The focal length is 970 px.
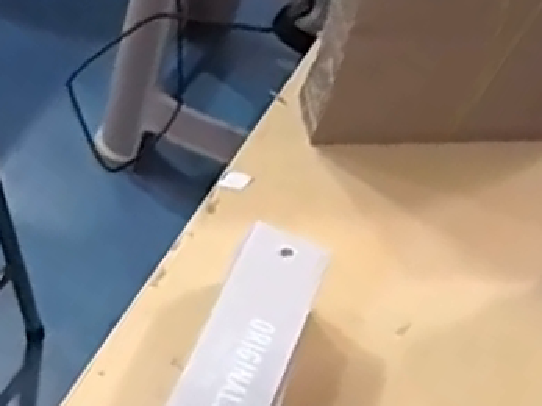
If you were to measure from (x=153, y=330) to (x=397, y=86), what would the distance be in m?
0.157

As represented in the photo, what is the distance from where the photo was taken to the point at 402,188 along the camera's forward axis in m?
0.470

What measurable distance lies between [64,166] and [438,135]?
3.189 feet

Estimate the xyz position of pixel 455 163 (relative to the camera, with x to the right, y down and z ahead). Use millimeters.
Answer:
(82, -18, 485)

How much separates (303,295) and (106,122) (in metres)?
1.000

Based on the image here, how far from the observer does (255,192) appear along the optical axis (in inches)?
17.60

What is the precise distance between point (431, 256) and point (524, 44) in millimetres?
97

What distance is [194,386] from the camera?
0.337 m

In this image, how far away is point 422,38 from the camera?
435mm

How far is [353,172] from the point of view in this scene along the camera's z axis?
47.0 centimetres

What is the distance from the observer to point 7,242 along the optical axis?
1.099 metres

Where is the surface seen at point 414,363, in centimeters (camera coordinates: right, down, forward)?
(5.4, 6.4, 40.3)

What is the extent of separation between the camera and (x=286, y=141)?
0.473 metres

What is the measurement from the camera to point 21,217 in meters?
1.384

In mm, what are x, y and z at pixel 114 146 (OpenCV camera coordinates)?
(-217, -80, 1345)

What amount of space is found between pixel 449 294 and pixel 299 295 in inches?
3.41

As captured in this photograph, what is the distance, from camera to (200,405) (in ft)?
1.093

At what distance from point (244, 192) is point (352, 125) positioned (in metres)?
0.061
